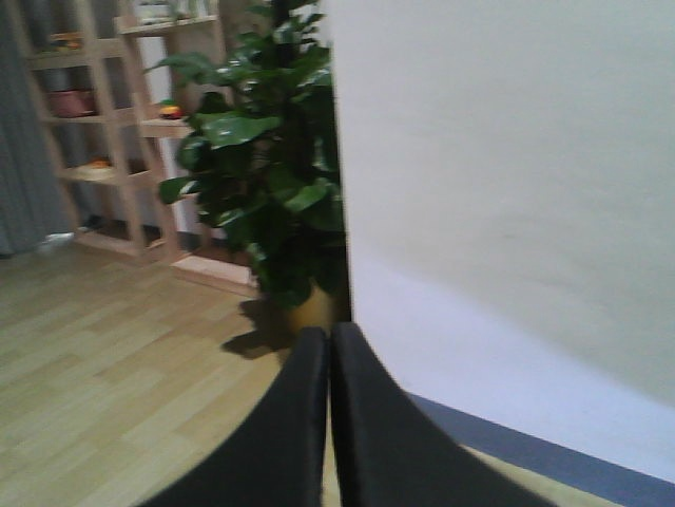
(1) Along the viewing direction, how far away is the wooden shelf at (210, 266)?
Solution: 2.673 m
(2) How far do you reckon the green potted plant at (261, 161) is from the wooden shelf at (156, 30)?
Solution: 1.147 m
